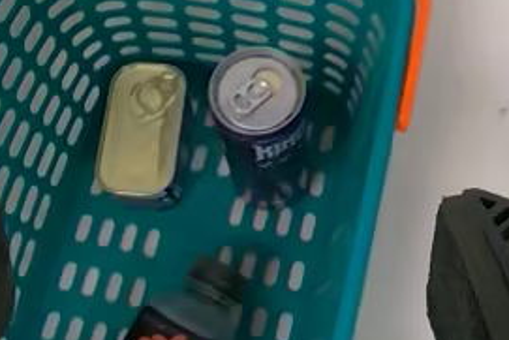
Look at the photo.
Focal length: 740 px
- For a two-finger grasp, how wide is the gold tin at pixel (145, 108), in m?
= 0.054
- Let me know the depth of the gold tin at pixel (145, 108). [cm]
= 52.6
